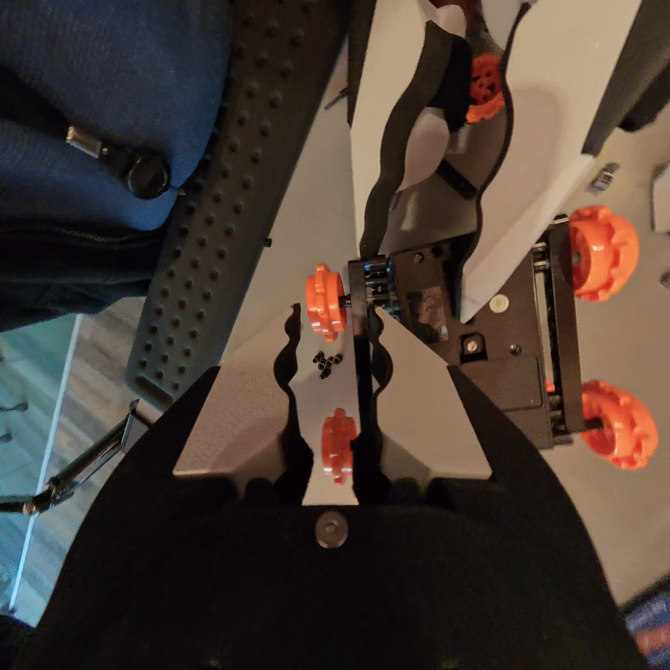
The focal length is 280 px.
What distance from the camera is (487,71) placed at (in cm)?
18.2

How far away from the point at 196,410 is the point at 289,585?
0.049 meters

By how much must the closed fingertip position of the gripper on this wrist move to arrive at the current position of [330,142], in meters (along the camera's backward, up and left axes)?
(-0.083, 0.146, 0.004)

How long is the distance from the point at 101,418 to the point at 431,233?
233.5cm

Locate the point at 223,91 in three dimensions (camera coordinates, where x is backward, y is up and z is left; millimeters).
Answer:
(-233, 202, 92)

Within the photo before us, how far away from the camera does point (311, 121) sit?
9.26 inches

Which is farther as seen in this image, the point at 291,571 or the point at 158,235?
the point at 158,235

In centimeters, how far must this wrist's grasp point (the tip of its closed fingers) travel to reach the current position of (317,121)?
18.5

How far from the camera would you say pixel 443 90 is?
4.52 inches

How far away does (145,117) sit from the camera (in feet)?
0.619

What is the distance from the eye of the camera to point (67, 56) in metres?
0.145

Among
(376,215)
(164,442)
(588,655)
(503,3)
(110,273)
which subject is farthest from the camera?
(110,273)

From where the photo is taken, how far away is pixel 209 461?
2.52 inches

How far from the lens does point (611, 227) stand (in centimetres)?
10.7

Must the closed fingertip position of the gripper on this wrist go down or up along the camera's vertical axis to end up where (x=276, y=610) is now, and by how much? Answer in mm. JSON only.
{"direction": "down", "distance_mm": 55}

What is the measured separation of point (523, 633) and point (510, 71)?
0.125m

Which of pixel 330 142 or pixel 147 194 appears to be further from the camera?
pixel 330 142

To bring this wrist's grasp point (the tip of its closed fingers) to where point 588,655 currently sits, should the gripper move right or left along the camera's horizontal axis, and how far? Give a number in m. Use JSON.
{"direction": "right", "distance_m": 0.033}

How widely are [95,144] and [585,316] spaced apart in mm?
346

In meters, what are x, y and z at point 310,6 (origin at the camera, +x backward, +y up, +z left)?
(-0.206, 0.241, 0.018)

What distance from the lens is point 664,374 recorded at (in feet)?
0.645

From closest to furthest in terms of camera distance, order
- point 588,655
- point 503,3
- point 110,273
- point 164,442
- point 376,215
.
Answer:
1. point 588,655
2. point 164,442
3. point 376,215
4. point 503,3
5. point 110,273

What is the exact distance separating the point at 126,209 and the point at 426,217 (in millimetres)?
241

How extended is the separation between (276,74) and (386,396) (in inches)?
10.56

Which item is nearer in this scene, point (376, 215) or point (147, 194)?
point (376, 215)

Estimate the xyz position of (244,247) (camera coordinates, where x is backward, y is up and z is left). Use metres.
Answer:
(-0.255, 0.079, 0.082)

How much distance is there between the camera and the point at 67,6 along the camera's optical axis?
0.446 ft
